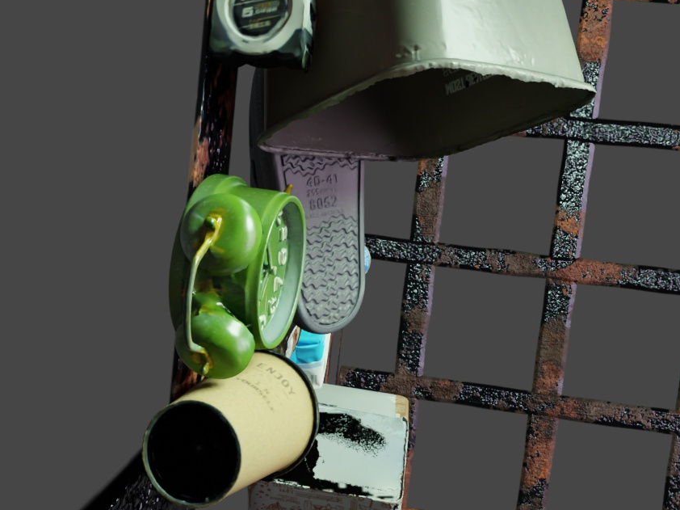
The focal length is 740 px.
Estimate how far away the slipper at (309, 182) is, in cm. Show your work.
Opposite edges: (255, 70), (329, 333)
Physical size parallel to the image plane ≈ 23.7 cm
Apparent size = √((329 − 255)² + (333 − 70)²) = 273 px
Depth = focal length × physical size ÷ apparent size = 740 × 23.7 ÷ 273 = 64.2 cm
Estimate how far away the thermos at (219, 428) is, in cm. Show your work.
Opposite edges: (150, 480), (314, 388)
Physical size parallel to the image plane ≈ 12.3 cm
Apparent size = √((314 − 150)² + (480 − 388)²) = 188 px
Depth = focal length × physical size ÷ apparent size = 740 × 12.3 ÷ 188 = 48.4 cm
